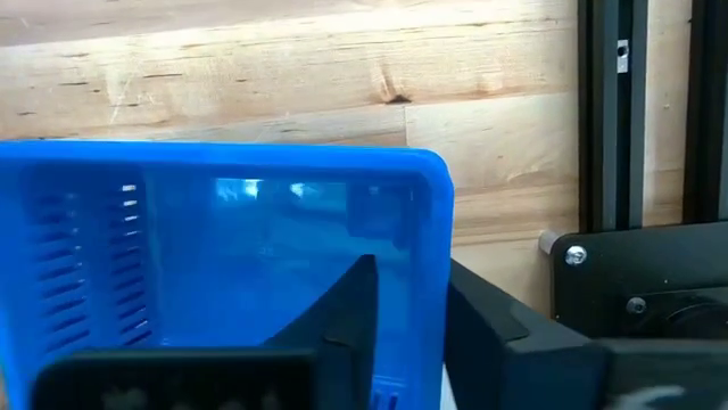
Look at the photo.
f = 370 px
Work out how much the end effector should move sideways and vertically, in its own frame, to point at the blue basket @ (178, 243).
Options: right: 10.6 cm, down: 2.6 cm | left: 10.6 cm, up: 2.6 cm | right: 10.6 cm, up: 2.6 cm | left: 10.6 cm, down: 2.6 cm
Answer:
left: 10.6 cm, down: 2.6 cm
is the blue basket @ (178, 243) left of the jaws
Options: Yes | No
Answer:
Yes
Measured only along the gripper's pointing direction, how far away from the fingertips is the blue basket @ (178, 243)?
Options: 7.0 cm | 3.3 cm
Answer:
7.0 cm
